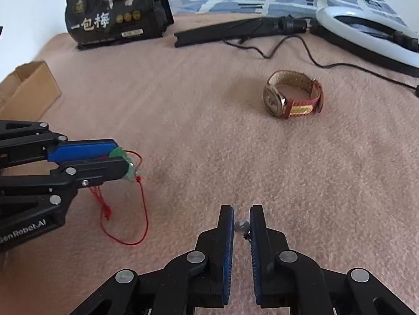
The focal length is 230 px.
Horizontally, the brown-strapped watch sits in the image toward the right.
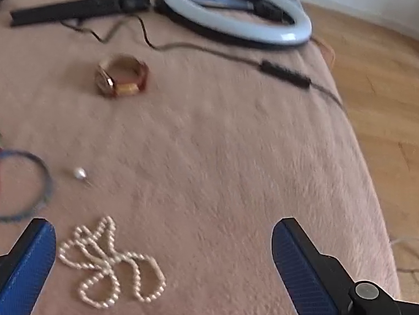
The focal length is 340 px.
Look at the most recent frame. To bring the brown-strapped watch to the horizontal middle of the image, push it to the right.
